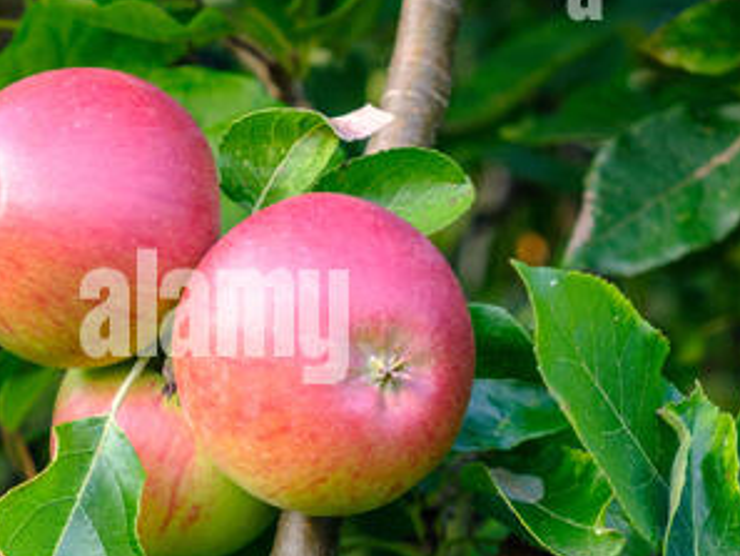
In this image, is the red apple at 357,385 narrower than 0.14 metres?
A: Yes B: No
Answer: A
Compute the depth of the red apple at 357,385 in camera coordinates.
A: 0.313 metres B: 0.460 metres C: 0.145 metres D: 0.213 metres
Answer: B
